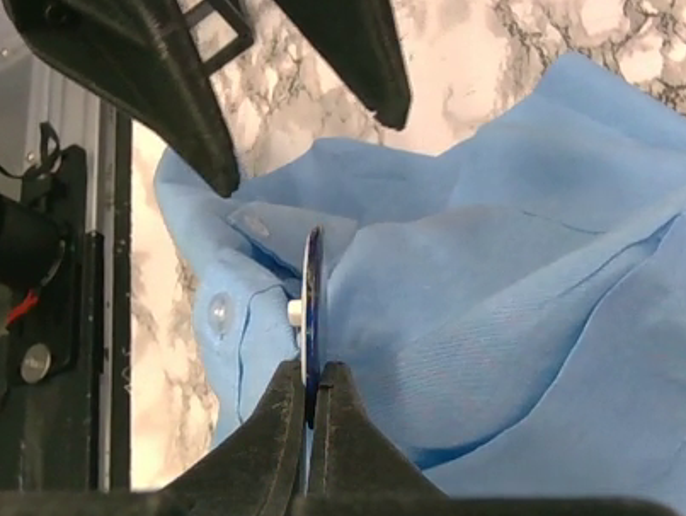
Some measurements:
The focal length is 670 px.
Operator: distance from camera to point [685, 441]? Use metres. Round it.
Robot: 0.26 meters.
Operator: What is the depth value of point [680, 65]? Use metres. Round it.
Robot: 0.34 meters.
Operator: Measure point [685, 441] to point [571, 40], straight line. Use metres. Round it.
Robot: 0.23 meters.
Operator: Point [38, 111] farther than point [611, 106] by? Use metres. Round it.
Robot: 0.30 meters.
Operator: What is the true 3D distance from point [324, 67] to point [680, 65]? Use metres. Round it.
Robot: 0.23 meters.
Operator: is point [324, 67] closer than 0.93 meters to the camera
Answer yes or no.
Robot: Yes.
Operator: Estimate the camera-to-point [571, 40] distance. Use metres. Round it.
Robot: 0.38 meters.
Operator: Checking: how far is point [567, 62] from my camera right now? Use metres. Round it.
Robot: 0.34 meters.
